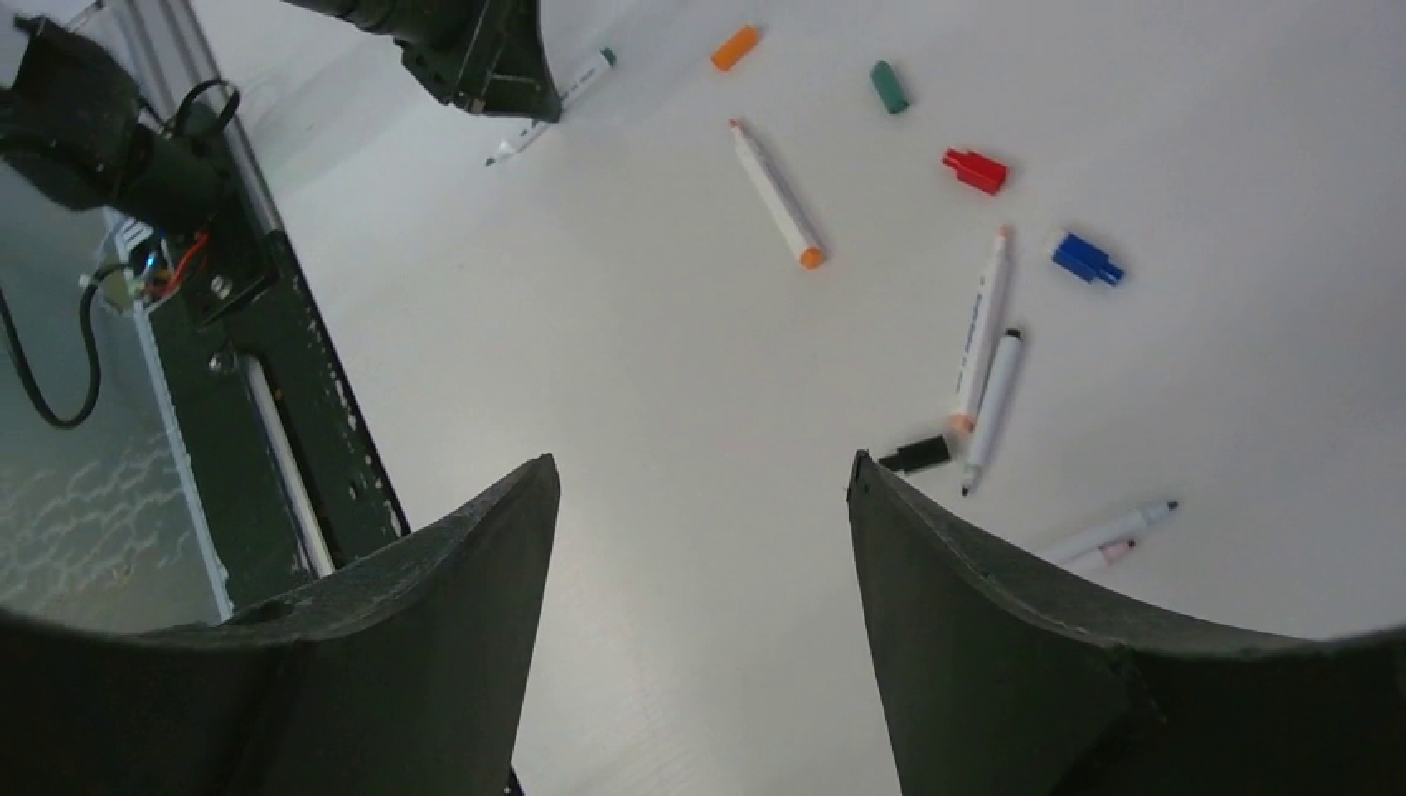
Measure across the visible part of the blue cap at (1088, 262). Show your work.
Physical size: about 3.4 cm
Opposite edges: (1057, 243), (1119, 281)
Size in pixels = sqrt((1119 - 1057)^2 + (281 - 243)^2) = 73 px
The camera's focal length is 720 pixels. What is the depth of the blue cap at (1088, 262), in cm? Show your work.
Distance from the camera = focal length * physical size / size in pixels = 720 * 3.4 / 73 = 33.5 cm
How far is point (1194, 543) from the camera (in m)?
0.31
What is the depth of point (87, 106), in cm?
42.1
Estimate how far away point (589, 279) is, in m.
0.43
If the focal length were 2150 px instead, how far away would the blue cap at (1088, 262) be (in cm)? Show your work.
Distance from the camera = focal length * physical size / size in pixels = 2150 * 3.4 / 73 = 100.1 cm
